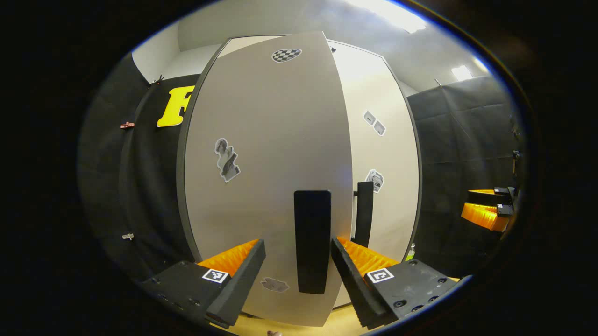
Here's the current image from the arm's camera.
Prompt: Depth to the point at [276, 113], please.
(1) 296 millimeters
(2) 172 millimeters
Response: 2

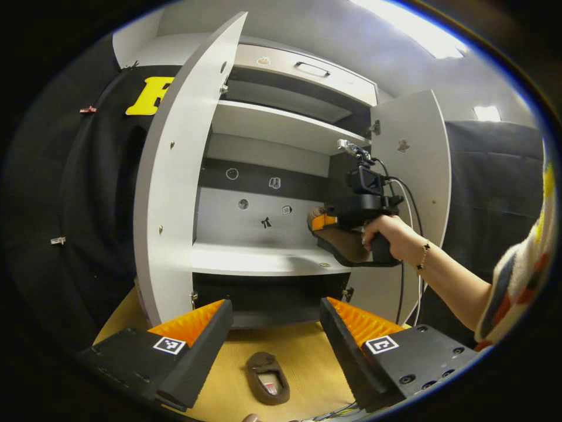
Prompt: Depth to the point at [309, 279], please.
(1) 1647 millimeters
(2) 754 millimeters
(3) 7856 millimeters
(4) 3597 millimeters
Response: 2

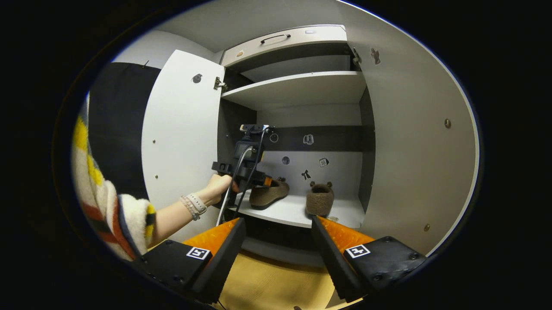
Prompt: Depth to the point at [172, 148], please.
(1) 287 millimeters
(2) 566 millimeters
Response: 1

